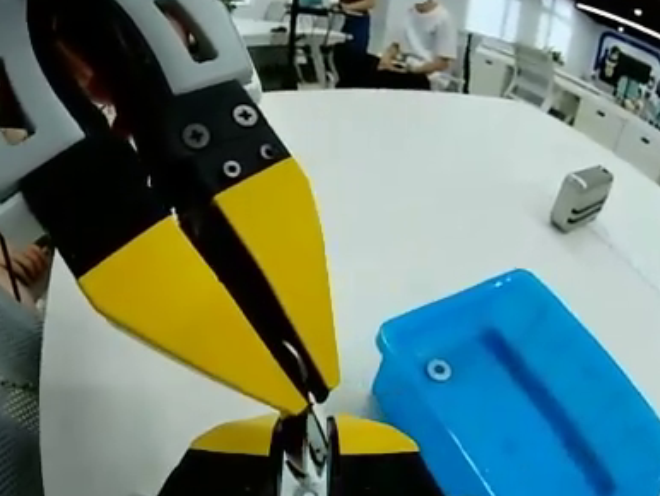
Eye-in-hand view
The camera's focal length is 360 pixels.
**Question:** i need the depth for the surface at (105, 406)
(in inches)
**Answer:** approx. 6.3 inches

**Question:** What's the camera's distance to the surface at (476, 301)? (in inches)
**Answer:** approx. 7.6 inches

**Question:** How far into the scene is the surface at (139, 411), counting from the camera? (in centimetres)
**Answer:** approx. 16.4 centimetres

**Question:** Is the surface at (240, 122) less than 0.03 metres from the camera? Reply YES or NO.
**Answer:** NO

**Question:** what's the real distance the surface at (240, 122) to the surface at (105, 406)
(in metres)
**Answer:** approx. 0.181 metres

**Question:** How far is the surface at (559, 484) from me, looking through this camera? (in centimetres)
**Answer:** approx. 14.4 centimetres

